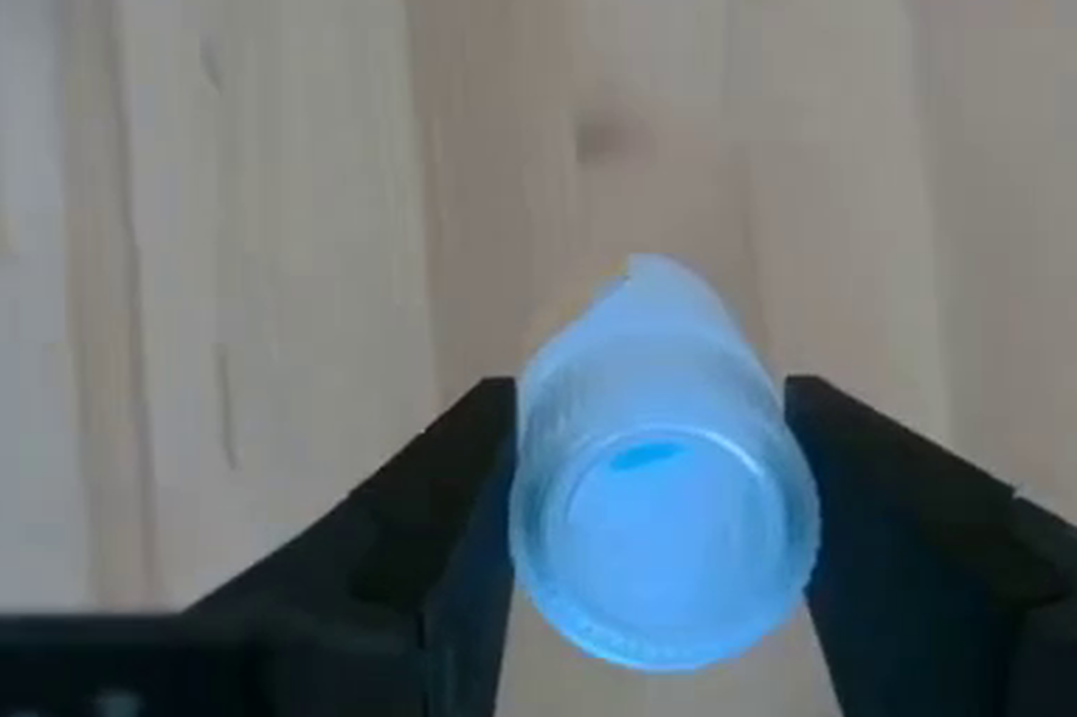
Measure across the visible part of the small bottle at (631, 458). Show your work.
True size ≈ 3.8 cm
Opposite edges: (553, 337), (751, 641)
Size in the image = sqrt((751 - 553)^2 + (641 - 337)^2) = 363 px
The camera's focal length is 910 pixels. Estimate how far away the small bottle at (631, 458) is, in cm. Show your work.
Depth = focal length * true size / size in the image = 910 * 3.8 / 363 = 9.5 cm
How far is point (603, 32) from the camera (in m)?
0.27
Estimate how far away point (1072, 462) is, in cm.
24.0
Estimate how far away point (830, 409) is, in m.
0.09
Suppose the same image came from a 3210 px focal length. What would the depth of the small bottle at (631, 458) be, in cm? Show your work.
Depth = focal length * true size / size in the image = 3210 * 3.8 / 363 = 33.6 cm
